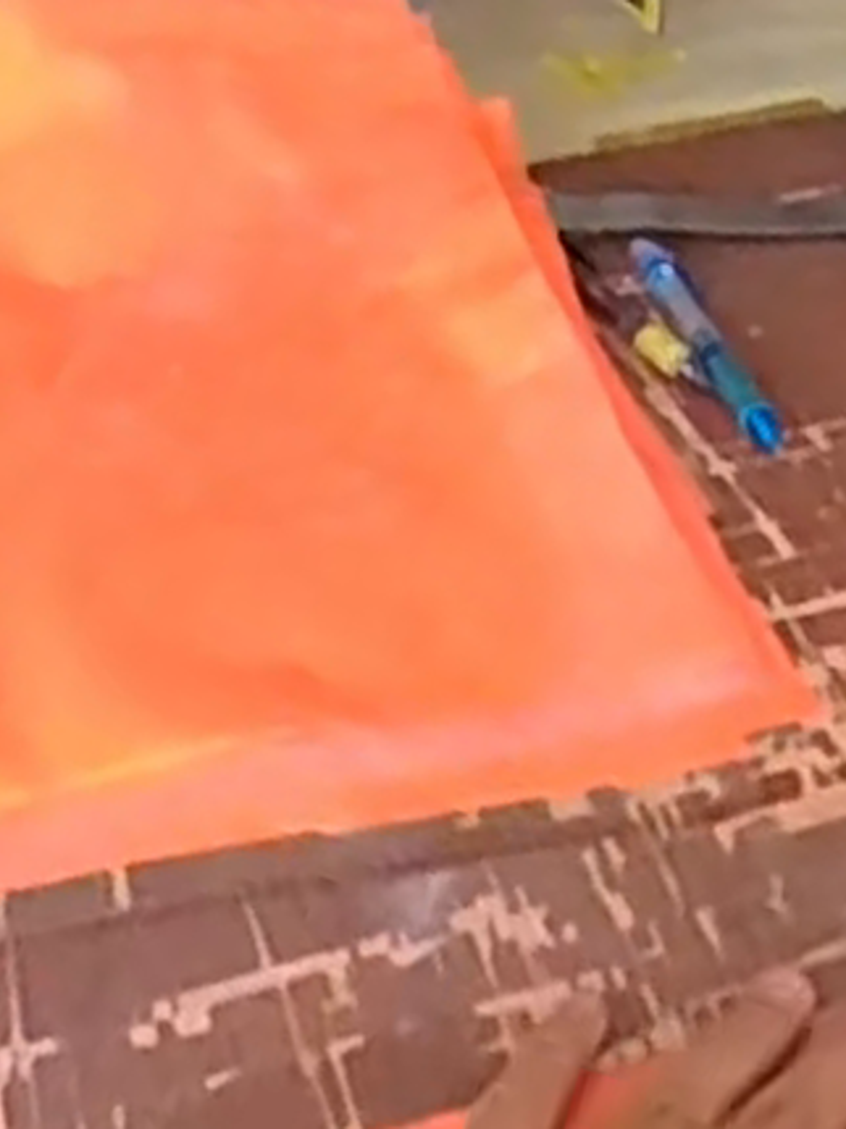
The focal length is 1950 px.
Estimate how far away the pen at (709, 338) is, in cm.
61.2
